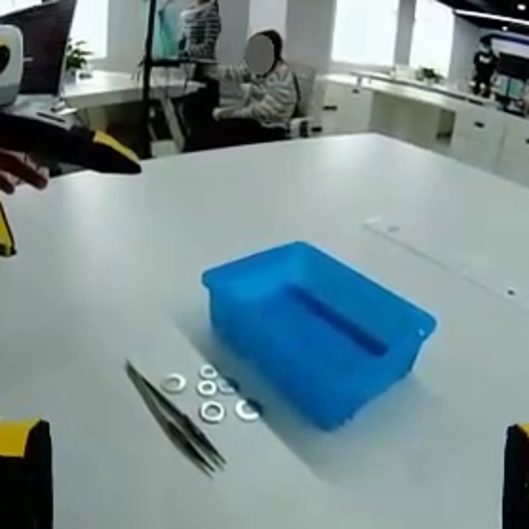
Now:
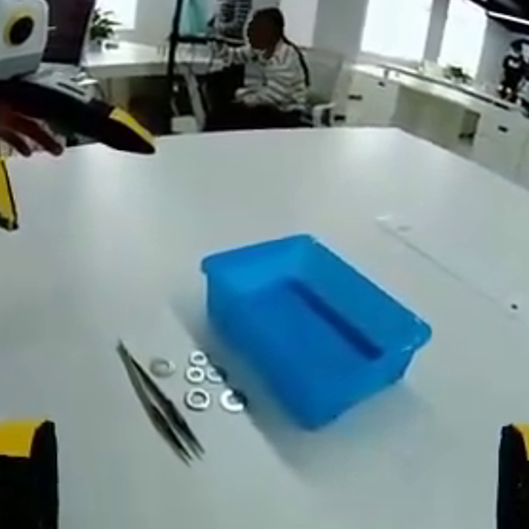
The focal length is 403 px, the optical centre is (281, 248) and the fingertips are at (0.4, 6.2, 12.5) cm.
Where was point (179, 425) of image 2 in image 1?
[198, 438]
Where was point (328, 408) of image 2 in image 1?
[342, 407]
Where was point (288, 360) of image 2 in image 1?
[299, 363]
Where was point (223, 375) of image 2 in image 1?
[235, 386]
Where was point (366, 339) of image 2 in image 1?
[371, 338]
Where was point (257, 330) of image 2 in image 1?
[264, 338]
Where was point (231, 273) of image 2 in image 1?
[232, 284]
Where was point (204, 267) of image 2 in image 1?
[205, 281]
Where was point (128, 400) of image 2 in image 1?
[143, 419]
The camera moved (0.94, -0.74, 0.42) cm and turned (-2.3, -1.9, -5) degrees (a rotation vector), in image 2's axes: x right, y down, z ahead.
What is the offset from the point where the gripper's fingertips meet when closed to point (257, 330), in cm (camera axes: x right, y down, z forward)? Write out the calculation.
Same point in image 1: (264, 338)
Lens distortion: too large to triangulate
Depth by eye ~ 28.6 cm
Right of the camera = (x - centre x) * depth / focal length = (257 - 281) * 28.6 / 403 = -1.7 cm
Down from the camera = (y - centre y) * depth / focal length = (330 - 248) * 28.6 / 403 = 5.8 cm
From the fingertips = (right, down, depth) - fingertips = (-1.7, 5.8, 28.6) - (0.4, 6.2, 12.5) = (-2.1, -0.4, 16.1) cm
Between the fingers? no
